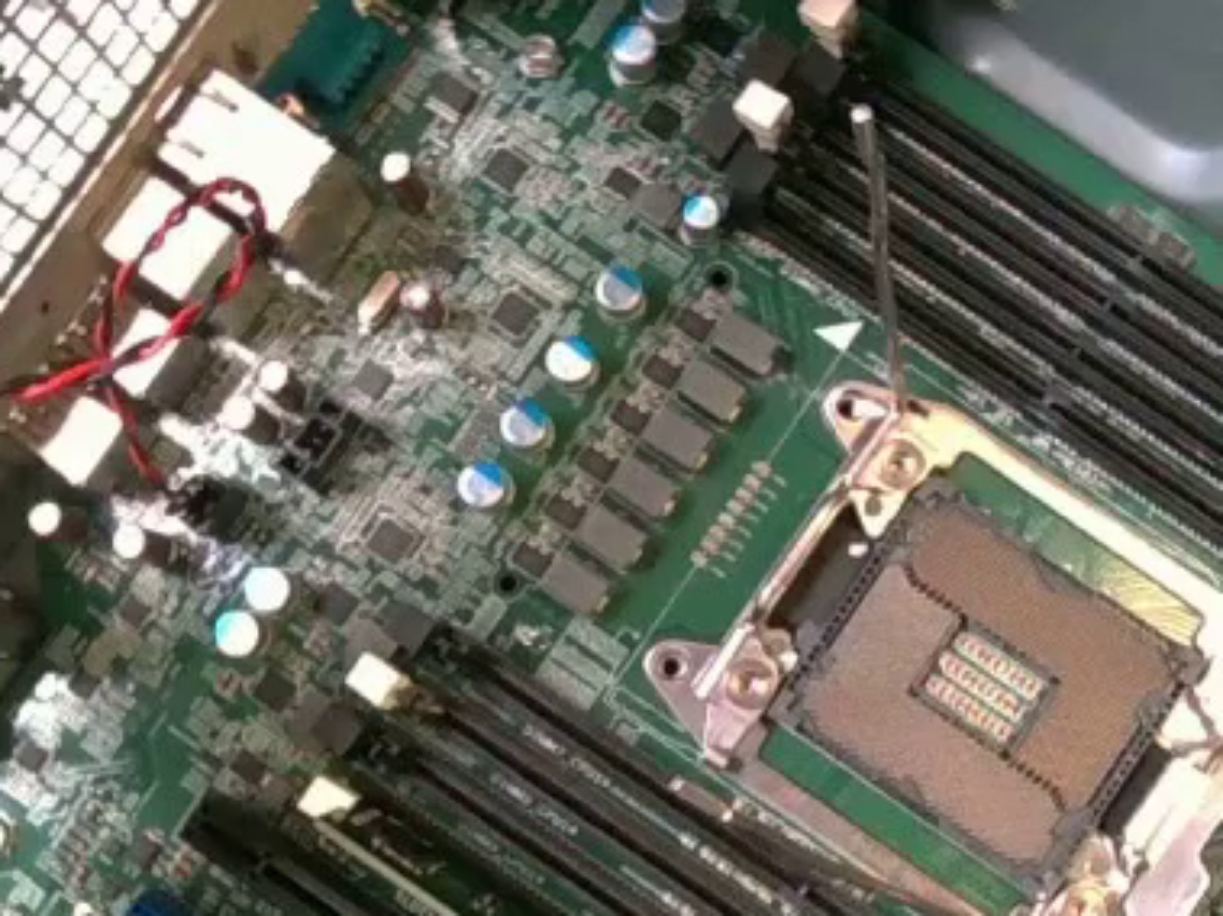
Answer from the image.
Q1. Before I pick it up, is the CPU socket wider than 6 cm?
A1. yes

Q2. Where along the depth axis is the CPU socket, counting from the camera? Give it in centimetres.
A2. about 22.5 cm

